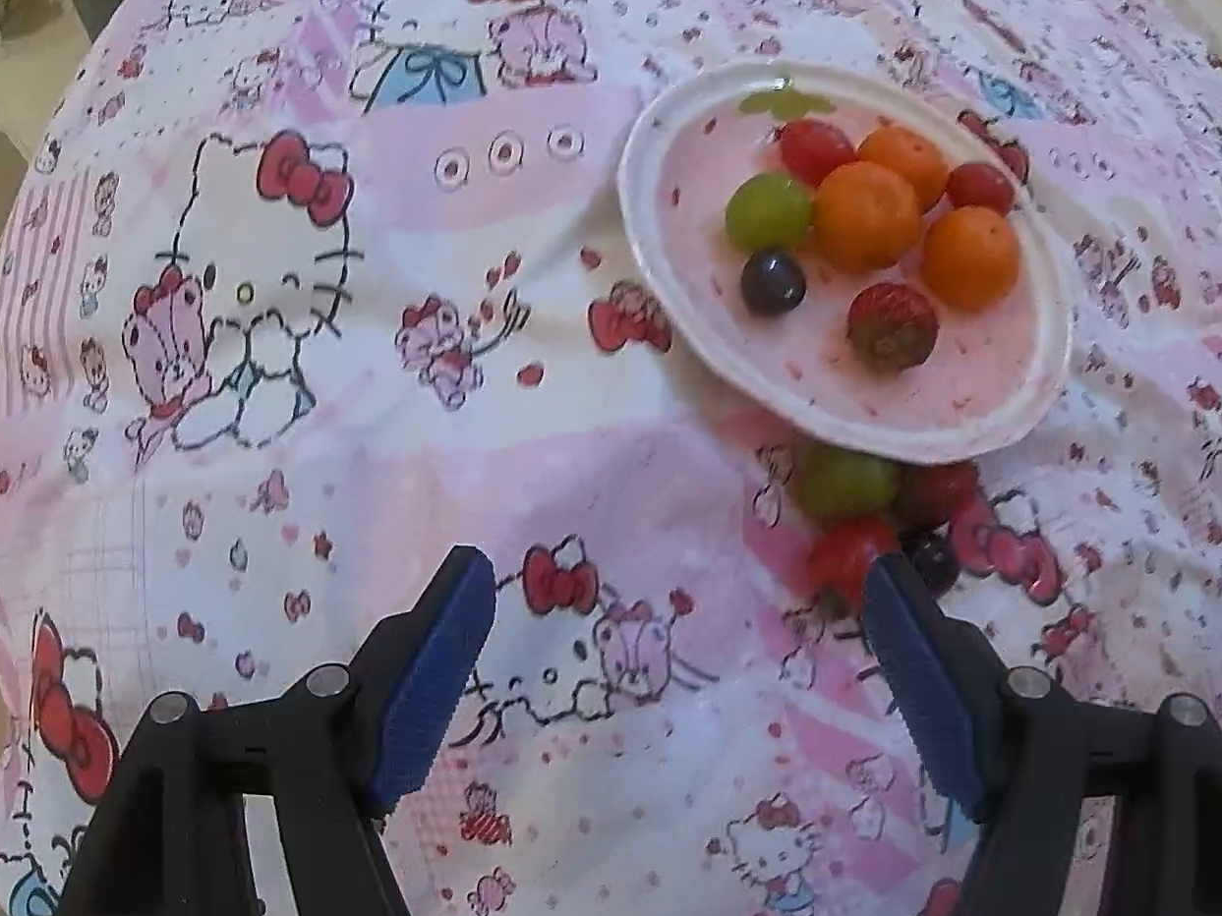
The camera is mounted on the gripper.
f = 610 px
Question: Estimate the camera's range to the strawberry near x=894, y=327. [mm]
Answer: The strawberry near x=894, y=327 sits about 199 millimeters away.

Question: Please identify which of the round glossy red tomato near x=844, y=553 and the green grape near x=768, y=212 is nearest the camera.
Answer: Should be the round glossy red tomato.

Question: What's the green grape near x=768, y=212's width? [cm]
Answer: Close to 3 centimeters.

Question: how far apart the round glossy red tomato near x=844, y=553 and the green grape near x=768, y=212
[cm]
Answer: Roughly 12 centimeters.

